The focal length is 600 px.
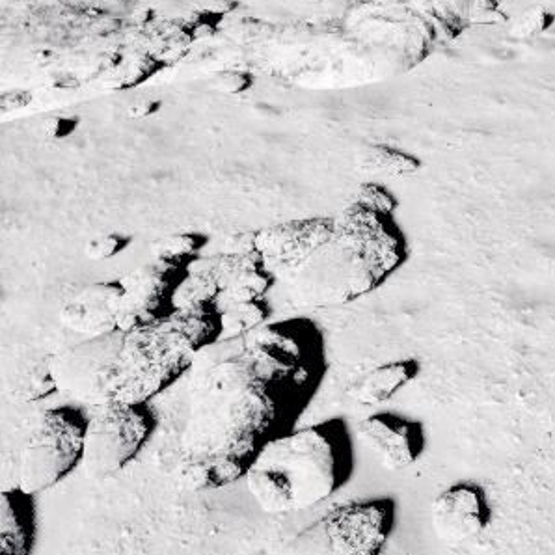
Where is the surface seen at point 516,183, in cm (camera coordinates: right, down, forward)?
(365, -141, 900)

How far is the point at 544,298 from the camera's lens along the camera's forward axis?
7114 millimetres

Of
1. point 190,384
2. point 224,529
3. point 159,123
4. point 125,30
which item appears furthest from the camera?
point 125,30

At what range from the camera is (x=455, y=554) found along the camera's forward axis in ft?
16.8

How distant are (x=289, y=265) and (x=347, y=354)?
5.99ft

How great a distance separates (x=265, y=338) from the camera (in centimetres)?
740

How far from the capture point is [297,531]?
5808 millimetres

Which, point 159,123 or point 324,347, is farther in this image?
point 159,123

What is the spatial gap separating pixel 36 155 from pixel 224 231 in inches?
205

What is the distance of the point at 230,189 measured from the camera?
10.8 metres

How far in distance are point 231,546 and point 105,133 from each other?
9596 millimetres

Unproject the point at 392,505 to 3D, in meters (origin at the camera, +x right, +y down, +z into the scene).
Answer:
(1.15, 2.32, 5.69)

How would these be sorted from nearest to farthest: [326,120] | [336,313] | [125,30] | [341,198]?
[336,313] < [341,198] < [326,120] < [125,30]

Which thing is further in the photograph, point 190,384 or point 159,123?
point 159,123

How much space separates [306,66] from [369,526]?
10.2 m

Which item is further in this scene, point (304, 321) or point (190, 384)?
point (304, 321)

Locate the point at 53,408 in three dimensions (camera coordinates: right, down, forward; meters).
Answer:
(-2.74, 1.73, 8.04)

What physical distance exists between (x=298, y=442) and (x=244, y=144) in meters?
6.88

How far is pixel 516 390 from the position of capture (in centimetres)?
626

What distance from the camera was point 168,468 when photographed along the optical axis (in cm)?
686

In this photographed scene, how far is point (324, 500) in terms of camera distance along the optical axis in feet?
19.6

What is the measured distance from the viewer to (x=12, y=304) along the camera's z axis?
9880 millimetres

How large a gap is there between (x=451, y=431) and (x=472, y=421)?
10.1 inches
